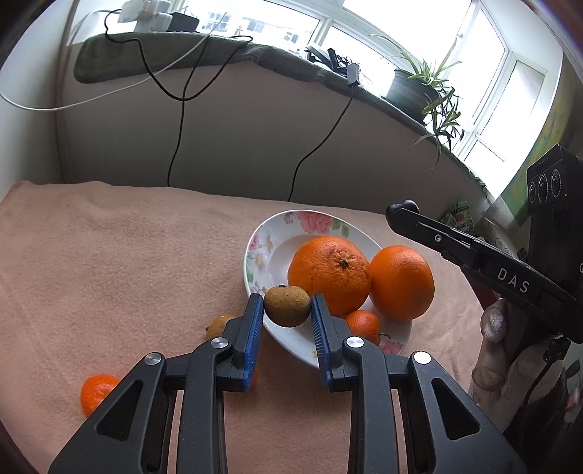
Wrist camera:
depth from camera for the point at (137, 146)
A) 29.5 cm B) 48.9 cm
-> A) 29.5 cm
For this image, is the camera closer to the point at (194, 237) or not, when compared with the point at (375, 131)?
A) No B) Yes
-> B) Yes
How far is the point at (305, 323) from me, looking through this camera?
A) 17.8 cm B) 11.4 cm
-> A) 17.8 cm
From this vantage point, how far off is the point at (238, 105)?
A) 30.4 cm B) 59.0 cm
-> A) 30.4 cm
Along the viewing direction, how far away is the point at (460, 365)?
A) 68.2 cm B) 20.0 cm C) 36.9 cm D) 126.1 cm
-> B) 20.0 cm
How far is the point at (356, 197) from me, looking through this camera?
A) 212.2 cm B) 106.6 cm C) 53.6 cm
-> C) 53.6 cm
